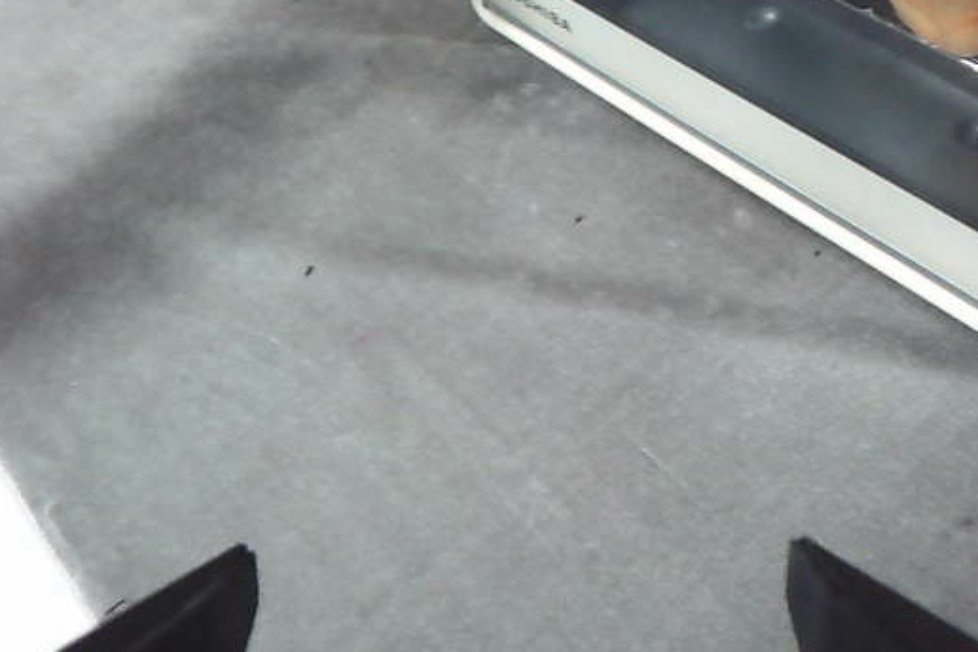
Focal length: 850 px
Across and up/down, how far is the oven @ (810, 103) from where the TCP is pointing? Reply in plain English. For a straight-on approach to the oven @ (810, 103), shift the end effector 119 mm to the right and 45 mm up.
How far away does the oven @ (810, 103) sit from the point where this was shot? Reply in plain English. The camera is separated from the oven @ (810, 103) by 353 mm.
